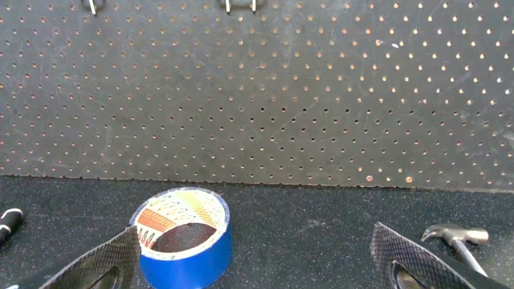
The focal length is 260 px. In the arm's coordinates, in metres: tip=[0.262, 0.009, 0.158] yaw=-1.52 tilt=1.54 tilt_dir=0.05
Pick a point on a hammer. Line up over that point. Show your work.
Hammer: at (455, 235)
Spot straight below the gripper: below the picture
Offset right in the picture: about 0.199 m
Offset up in the picture: about 0.114 m
Picture right, in the arm's axes = (cos(yaw), sin(yaw)) = (cos(-1.52), sin(-1.52)) = (0.051, -0.999)
Picture up, in the arm's axes = (-sin(yaw), cos(yaw)) = (0.999, 0.051)
Move = offset right * picture right + offset up * picture up = 0.199 * (0.051, -0.999) + 0.114 * (0.999, 0.051) = (0.124, -0.193) m
Goal = tip + move = (0.262, 0.009) + (0.124, -0.193) = (0.386, -0.184) m
Distance to move = sqrt(0.124^2 + (-0.193)^2) = 0.229 m
Lined up to begin with (within 0.02 m)? 0.229 >= 0.02, so no
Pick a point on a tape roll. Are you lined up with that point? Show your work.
Tape roll: at (181, 220)
Spot straight below the gripper: below the picture
Offset right in the picture: about -0.087 m
Offset up in the picture: about 0.142 m
Picture right, in the arm's axes = (cos(yaw), sin(yaw)) = (cos(-1.52), sin(-1.52)) = (0.051, -0.999)
Picture up, in the arm's axes = (-sin(yaw), cos(yaw)) = (0.999, 0.051)
Move = offset right * picture right + offset up * picture up = -0.087 * (0.051, -0.999) + 0.142 * (0.999, 0.051) = (0.137, 0.094) m
Goal = tip + move = (0.262, 0.009) + (0.137, 0.094) = (0.399, 0.103) m
Distance to move = sqrt(0.137^2 + 0.094^2) = 0.166 m
Lined up (within 0.02 m)? 0.166 >= 0.02, so no
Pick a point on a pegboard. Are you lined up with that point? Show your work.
Pegboard: at (329, 92)
Spot straight below the gripper: below the picture
Offset right in the picture: about 0.081 m
Offset up in the picture: about 0.224 m
Picture right, in the arm's axes = (cos(yaw), sin(yaw)) = (cos(-1.52), sin(-1.52)) = (0.051, -0.999)
Picture up, in the arm's axes = (-sin(yaw), cos(yaw)) = (0.999, 0.051)
Move = offset right * picture right + offset up * picture up = 0.081 * (0.051, -0.999) + 0.224 * (0.999, 0.051) = (0.228, -0.069) m
Goal = tip + move = (0.262, 0.009) + (0.228, -0.069) = (0.490, -0.060) m
Distance to move = sqrt(0.228^2 + (-0.069)^2) = 0.238 m
Lined up (within 0.02 m)? 0.238 >= 0.02, so no
